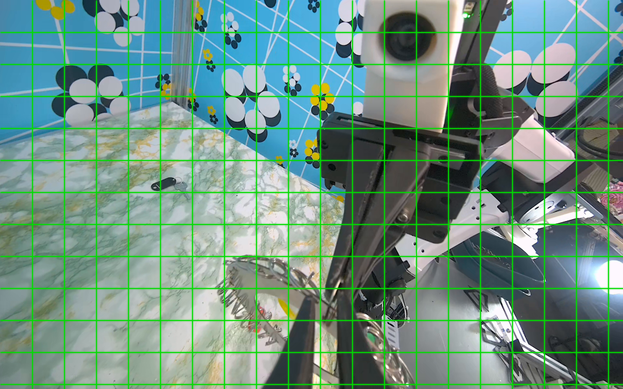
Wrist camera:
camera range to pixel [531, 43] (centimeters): 50
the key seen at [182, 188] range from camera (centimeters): 50
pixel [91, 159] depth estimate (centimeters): 45
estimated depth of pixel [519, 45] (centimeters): 50
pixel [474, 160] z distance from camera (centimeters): 13
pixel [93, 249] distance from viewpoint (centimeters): 35
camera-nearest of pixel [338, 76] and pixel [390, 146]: pixel [390, 146]
